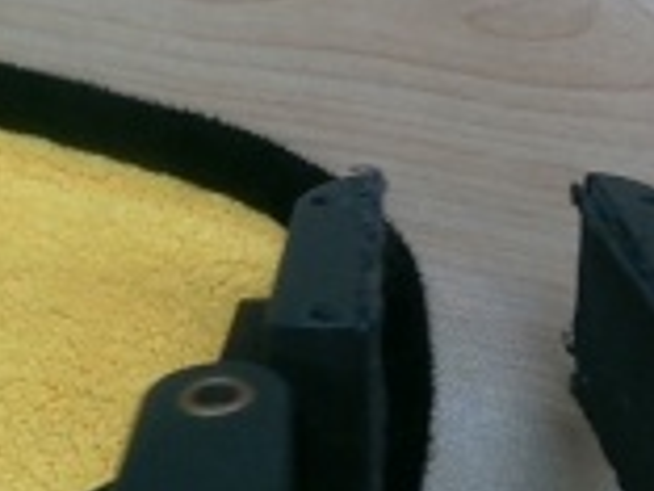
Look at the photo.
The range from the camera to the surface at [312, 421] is 7.5 cm.
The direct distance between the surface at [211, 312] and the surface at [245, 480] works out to 6.2 cm.
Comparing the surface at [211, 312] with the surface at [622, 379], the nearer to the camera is the surface at [622, 379].
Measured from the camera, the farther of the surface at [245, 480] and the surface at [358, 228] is the surface at [358, 228].
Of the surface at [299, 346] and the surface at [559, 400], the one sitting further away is the surface at [559, 400].
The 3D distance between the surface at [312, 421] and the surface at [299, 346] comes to 0.6 cm.
